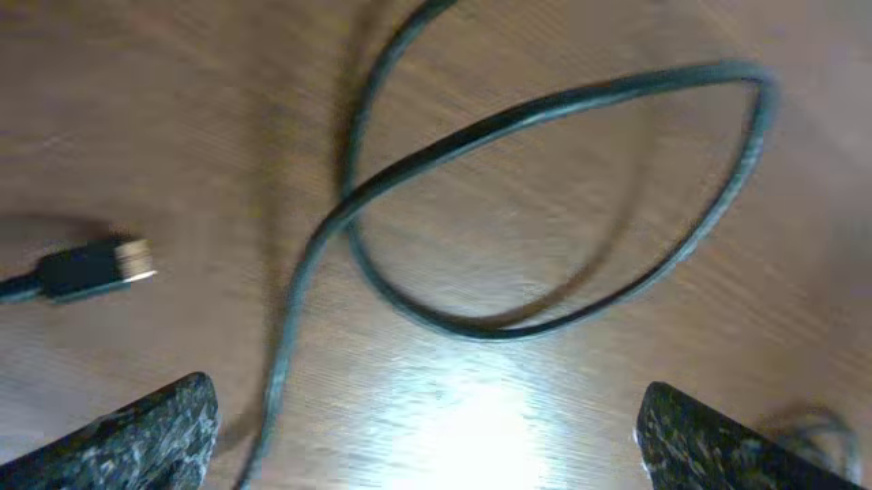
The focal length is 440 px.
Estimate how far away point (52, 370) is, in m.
0.15
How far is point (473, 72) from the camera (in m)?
0.17
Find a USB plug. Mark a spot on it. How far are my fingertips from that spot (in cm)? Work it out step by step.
Where the fingertips would meet: pixel (433, 402), depth ≈ 9.5 cm
USB plug: pixel (100, 267), depth ≈ 14.0 cm
Ahead = object depth − fingertip depth = 14.0 − 9.5 = 4.5 cm
Right of the fingertips ≈ -10.7 cm
Down from the fingertips ≈ -2.7 cm
Straight-line distance = √(ahead² + right² + down²) = √(4.5² + (-10.7)² + (-2.7)²) = 11.9 cm
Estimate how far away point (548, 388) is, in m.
0.23
